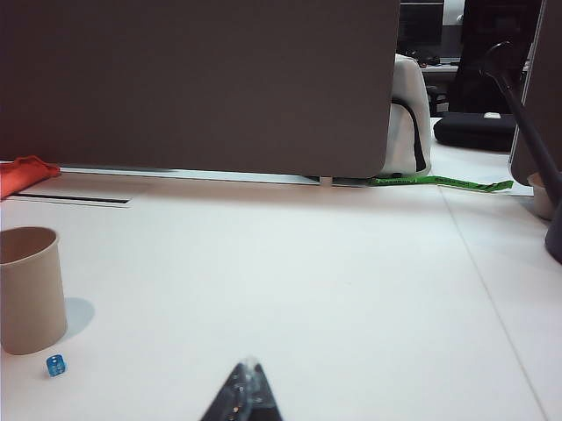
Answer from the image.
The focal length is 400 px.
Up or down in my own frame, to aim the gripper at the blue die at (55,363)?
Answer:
down
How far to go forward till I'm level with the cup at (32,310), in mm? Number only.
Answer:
172
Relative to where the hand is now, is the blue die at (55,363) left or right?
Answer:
left
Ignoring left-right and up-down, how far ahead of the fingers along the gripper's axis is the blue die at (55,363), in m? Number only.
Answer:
0.143
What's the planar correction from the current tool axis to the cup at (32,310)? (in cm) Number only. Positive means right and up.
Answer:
-20.5, -16.4
